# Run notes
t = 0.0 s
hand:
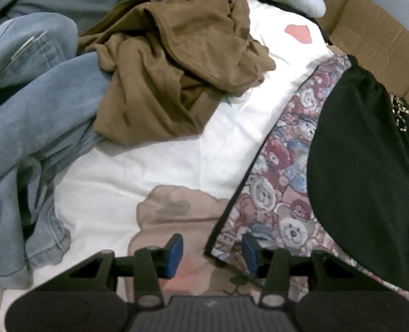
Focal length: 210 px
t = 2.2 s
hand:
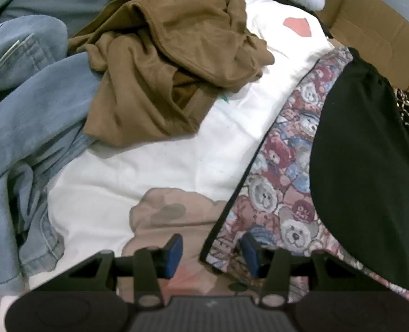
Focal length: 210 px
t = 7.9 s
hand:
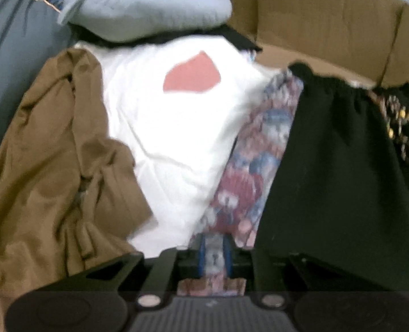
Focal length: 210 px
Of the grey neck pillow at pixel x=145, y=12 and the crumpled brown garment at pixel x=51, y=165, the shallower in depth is the crumpled brown garment.
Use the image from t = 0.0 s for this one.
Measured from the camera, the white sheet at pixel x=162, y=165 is 20.8 cm away.
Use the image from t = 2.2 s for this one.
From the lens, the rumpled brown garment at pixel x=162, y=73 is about 19.3 cm away.
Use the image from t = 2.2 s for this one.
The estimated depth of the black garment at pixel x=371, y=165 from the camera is 21.3 cm.
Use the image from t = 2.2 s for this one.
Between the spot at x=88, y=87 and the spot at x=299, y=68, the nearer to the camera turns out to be the spot at x=88, y=87.
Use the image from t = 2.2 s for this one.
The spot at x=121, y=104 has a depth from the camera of 18.2 cm.
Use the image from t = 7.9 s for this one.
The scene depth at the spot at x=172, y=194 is 18.3 cm.
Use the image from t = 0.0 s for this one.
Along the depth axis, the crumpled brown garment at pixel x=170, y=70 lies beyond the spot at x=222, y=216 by 2.9 cm.
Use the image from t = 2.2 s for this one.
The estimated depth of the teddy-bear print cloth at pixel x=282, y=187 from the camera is 19.2 cm.
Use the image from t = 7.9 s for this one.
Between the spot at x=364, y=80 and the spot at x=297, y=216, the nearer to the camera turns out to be the spot at x=297, y=216.
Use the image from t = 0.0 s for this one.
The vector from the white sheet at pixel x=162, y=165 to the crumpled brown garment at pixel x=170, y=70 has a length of 10.2 cm.
